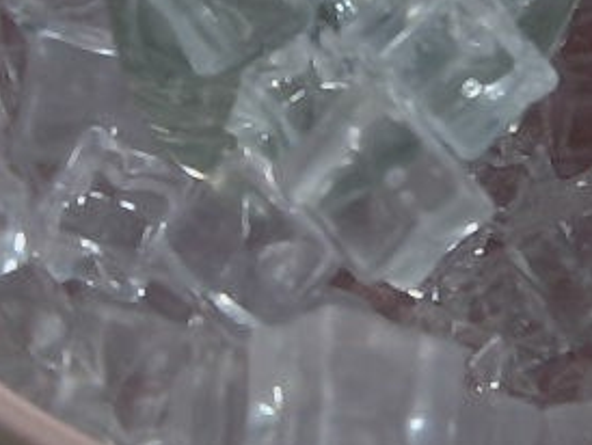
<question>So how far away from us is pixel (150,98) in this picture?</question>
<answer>Looks like 180 mm.</answer>
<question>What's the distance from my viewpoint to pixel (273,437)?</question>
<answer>It's roughly 150 mm from the lens.</answer>
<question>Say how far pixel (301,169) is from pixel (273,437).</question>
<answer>It's about 43 mm.</answer>
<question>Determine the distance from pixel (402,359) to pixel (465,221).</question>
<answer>About 25 mm.</answer>
